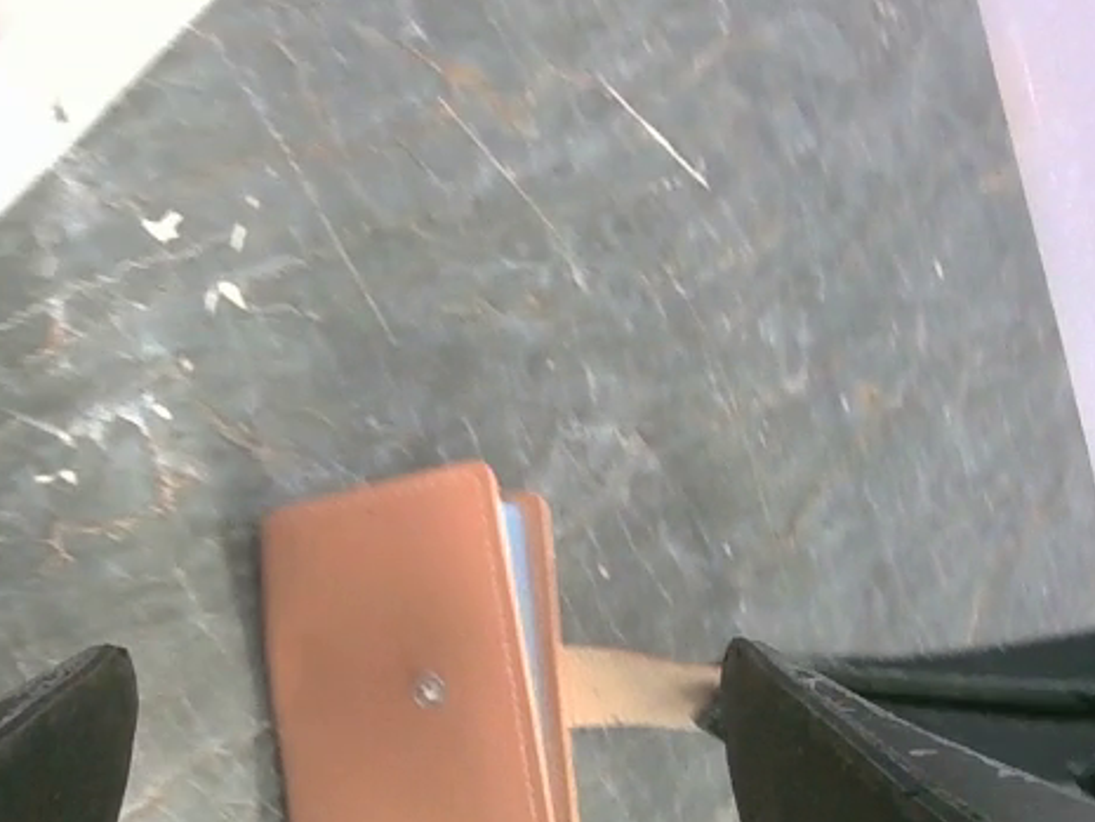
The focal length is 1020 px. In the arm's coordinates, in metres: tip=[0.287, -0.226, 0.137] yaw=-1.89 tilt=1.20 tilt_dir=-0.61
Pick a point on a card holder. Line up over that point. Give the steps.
Card holder: pixel (413, 717)
Where the gripper would land: (123, 711)
Error right in the picture ≈ 0.053 m
Error up in the picture ≈ -0.002 m
Picture right, in the arm's axes = (cos(yaw), sin(yaw)) = (cos(-1.89), sin(-1.89)) = (-0.314, -0.949)
Picture up, in the arm's axes = (-sin(yaw), cos(yaw)) = (0.949, -0.314)
Move = error right · picture right + error up · picture up = 0.053 · (-0.314, -0.949) + (-0.002) · (0.949, -0.314) = (-0.019, -0.050) m
New position = tip + move = (0.287, -0.226) + (-0.019, -0.050) = (0.268, -0.276) m
Distance to move = √((-0.019)² + (-0.050)²) = 0.053 m
Lined up before the move (within 0.02 m)? 0.053 ≥ 0.02, so no
